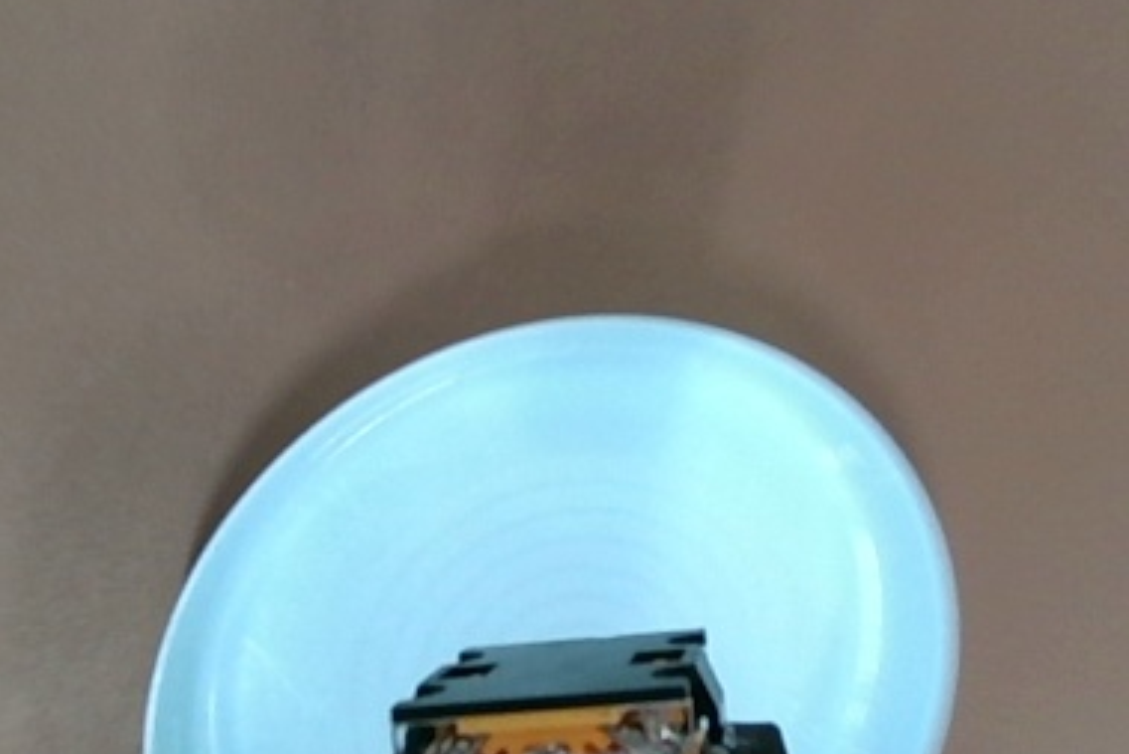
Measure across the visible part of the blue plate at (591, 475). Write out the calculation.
Actual size ≈ 17.5 cm
Edges: (166, 631), (950, 558)
Size in the image = √((950 - 166)² + (631 - 558)²) = 787 px
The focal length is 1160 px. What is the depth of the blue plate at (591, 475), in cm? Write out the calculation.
Distance from the camera = focal length × actual size / size in the image = 1160 × 17.5 / 787 = 25.8 cm
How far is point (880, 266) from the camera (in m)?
0.280
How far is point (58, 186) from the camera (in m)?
0.220
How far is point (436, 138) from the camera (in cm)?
24.0
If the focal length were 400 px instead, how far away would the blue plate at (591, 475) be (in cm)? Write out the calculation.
Distance from the camera = focal length × actual size / size in the image = 400 × 17.5 / 787 = 8.9 cm
